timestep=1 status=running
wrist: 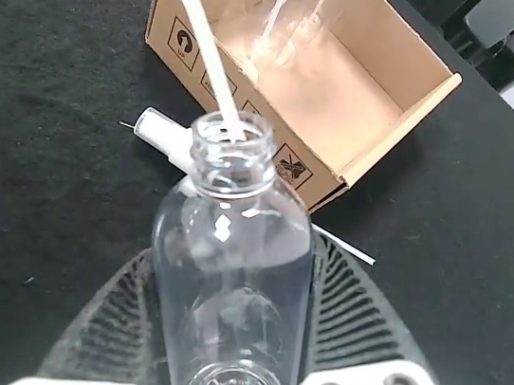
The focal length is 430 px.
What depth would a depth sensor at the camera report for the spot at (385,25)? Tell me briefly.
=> 31.0 cm from the camera.
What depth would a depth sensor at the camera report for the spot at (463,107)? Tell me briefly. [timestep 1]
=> 37.0 cm, roughly.
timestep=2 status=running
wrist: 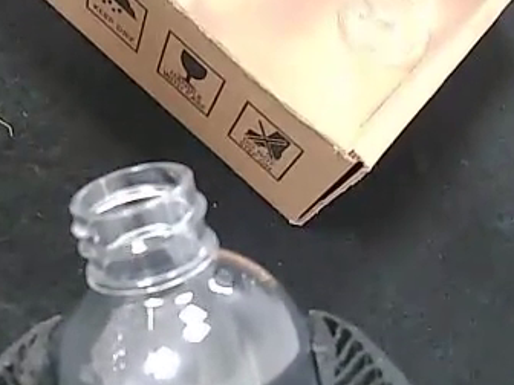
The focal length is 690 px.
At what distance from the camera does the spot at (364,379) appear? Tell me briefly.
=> Close to 10.9 cm.
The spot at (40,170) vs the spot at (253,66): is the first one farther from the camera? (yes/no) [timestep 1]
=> no
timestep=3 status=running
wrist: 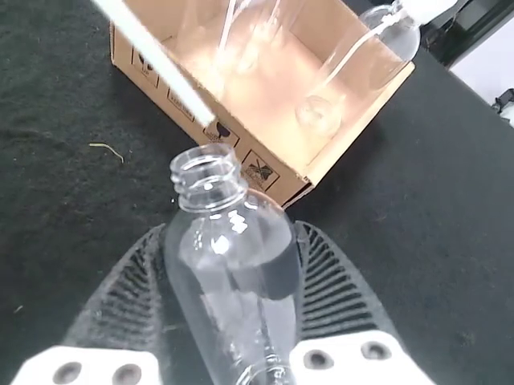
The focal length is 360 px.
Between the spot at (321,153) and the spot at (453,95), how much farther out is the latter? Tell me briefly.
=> 12.6 cm more distance.
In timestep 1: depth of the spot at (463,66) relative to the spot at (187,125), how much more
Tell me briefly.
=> 14.1 cm more distance.
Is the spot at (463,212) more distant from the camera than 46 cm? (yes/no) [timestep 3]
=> no
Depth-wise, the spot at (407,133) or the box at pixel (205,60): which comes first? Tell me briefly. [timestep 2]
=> That would be the box at pixel (205,60).
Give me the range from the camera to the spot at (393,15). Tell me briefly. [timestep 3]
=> Roughly 20.7 cm.
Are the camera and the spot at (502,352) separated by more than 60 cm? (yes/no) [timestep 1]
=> no
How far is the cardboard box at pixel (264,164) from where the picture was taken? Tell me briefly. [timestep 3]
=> Looks like 20.6 cm.
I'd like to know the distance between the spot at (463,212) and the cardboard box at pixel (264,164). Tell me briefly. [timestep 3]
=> It's about 19.2 cm.
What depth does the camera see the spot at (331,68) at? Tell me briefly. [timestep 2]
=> About 26.9 cm.
